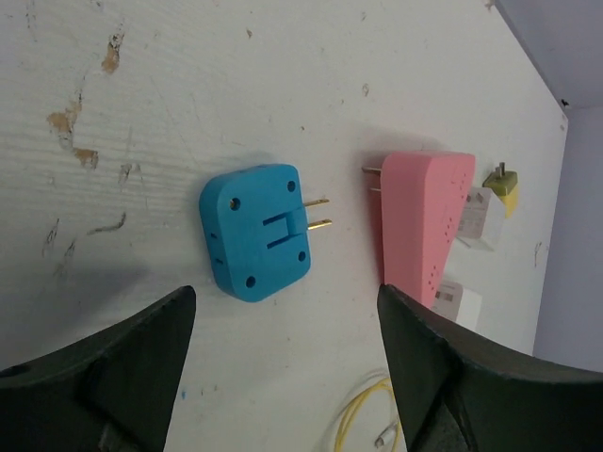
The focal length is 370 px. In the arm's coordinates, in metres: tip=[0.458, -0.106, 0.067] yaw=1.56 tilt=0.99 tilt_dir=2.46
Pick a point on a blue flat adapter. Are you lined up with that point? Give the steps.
Blue flat adapter: pixel (256, 231)
Spot straight below the gripper: (236, 273)
Error right in the image ≈ 0.012 m
Error up in the image ≈ 0.019 m
Image right, in the arm's axes = (cos(yaw), sin(yaw)) = (cos(1.56), sin(1.56)) = (0.011, 1.000)
Image up, in the arm's axes = (-sin(yaw), cos(yaw)) = (-1.000, 0.011)
Move = error right * image right + error up * image up = 0.012 * (0.011, 1.000) + 0.019 * (-1.000, 0.011) = (-0.019, 0.012) m
Target = tip + move = (0.458, -0.106) + (-0.019, 0.012) = (0.439, -0.094) m
Distance to move = sqrt((-0.019)^2 + 0.012^2) = 0.022 m
Lined up (within 0.02 m)? 0.022 >= 0.02, so no
